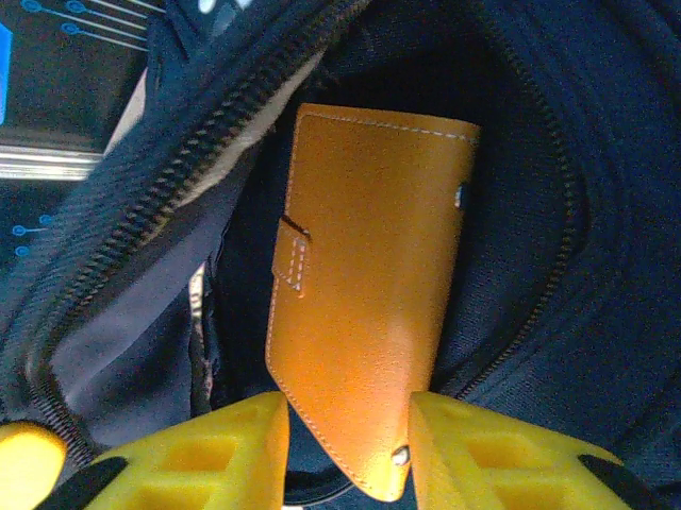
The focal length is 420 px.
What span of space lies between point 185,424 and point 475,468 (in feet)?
0.163

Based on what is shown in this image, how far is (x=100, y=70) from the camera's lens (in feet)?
1.867

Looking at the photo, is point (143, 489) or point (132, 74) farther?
point (132, 74)

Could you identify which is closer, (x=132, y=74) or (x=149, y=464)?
(x=149, y=464)

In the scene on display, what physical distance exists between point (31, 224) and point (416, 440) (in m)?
0.829

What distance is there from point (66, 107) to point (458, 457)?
75.9cm

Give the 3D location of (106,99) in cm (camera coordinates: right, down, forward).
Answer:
(-35.7, -24.3, 62.6)

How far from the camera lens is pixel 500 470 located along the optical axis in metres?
0.060

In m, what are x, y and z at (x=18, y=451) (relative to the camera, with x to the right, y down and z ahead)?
(-0.071, 0.042, 0.091)

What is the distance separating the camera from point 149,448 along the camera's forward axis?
0.218ft

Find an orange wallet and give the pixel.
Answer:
(363, 307)

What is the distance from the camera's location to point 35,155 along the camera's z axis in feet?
2.312

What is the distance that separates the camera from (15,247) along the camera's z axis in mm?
677

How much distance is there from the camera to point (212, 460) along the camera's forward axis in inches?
2.85

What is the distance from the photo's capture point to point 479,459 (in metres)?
0.070

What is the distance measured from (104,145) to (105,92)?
0.156 meters

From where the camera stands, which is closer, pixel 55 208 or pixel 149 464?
pixel 149 464

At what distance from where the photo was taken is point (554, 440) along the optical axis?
0.067m
